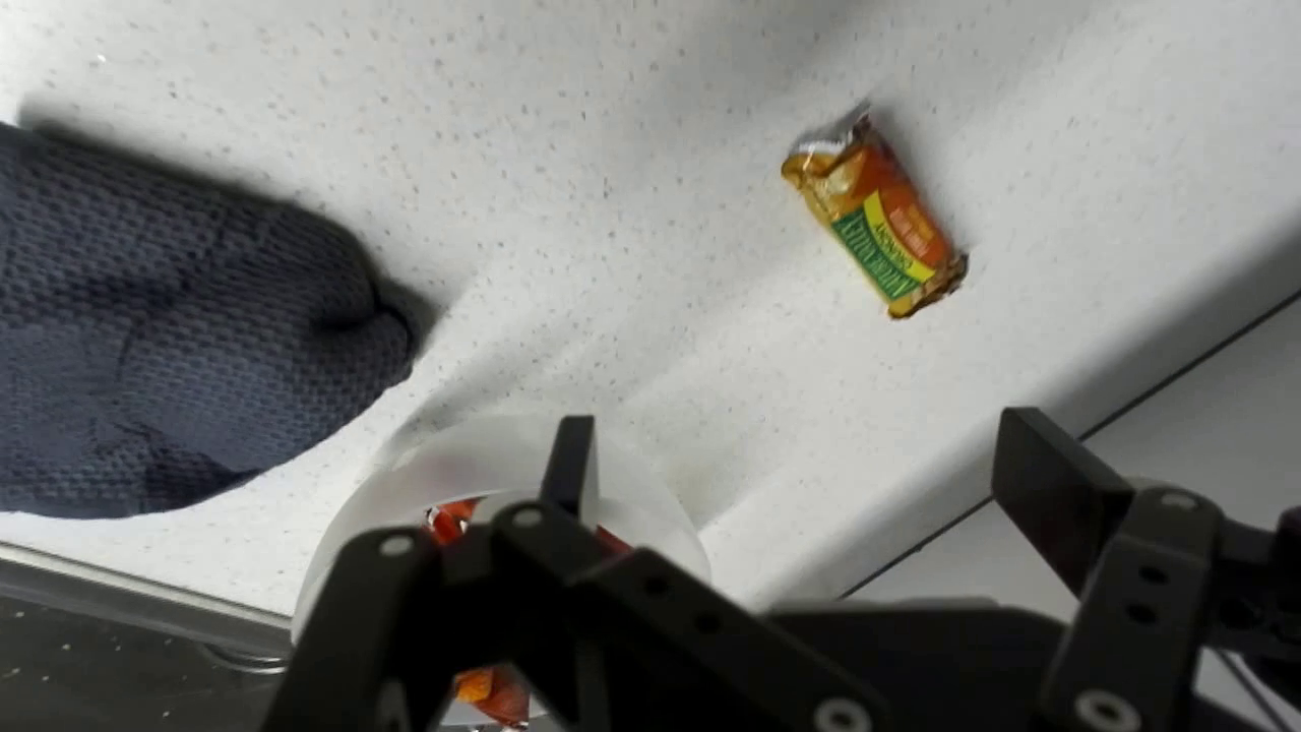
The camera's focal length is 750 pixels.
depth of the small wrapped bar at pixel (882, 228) 321 millimeters
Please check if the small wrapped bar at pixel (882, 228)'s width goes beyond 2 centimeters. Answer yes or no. yes
